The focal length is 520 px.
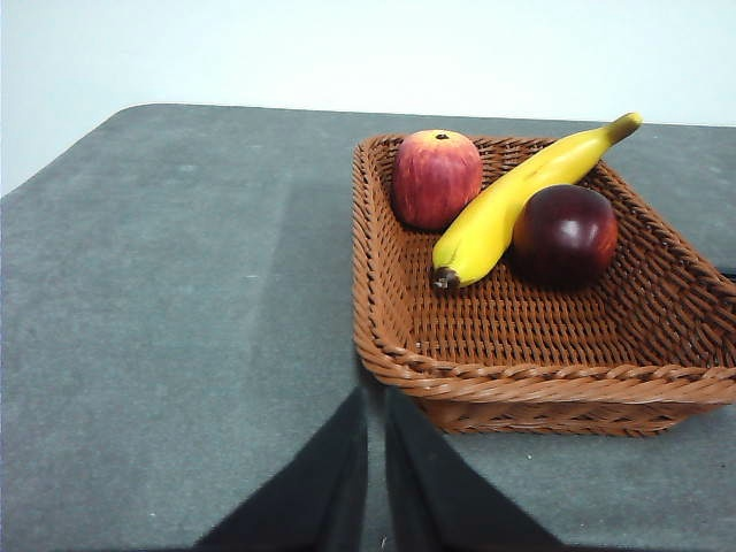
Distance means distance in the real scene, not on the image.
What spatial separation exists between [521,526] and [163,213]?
16.51 inches

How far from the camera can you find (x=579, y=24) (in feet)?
2.125

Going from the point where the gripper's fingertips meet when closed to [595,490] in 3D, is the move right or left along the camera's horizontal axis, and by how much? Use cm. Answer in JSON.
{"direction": "right", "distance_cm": 9.7}

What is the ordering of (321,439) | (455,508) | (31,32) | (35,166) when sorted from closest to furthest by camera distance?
1. (455,508)
2. (321,439)
3. (31,32)
4. (35,166)

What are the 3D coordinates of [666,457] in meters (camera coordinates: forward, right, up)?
(0.254, 0.140, -0.088)

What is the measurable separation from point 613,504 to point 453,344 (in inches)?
4.29

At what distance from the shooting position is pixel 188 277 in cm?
35.6

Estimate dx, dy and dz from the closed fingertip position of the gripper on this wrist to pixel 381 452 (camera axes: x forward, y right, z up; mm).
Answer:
(123, 1, -53)

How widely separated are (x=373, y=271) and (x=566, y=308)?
0.466ft

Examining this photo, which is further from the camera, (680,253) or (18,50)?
(18,50)

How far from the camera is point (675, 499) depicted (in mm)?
234

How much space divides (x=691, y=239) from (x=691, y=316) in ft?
0.667

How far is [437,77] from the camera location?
0.678 metres

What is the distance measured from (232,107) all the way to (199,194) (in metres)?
0.271

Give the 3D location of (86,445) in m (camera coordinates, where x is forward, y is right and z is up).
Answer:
(0.240, -0.132, -0.078)

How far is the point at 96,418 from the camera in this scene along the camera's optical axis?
254mm

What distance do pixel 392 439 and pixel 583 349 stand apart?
9.13 inches

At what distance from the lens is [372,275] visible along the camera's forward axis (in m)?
0.261

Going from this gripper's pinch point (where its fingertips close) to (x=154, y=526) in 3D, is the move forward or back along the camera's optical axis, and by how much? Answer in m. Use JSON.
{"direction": "forward", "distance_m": 0.087}

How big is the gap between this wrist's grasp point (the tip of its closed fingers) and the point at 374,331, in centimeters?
10.0

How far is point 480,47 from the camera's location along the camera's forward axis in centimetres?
65.9

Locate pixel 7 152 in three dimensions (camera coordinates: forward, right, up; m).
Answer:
(0.687, -0.485, 0.163)

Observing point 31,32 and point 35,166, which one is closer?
point 31,32

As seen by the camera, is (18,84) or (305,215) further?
(18,84)

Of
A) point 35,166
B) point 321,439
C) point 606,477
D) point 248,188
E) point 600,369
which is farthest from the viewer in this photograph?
point 35,166

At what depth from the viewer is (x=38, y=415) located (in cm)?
25.3

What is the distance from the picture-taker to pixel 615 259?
34.3 cm
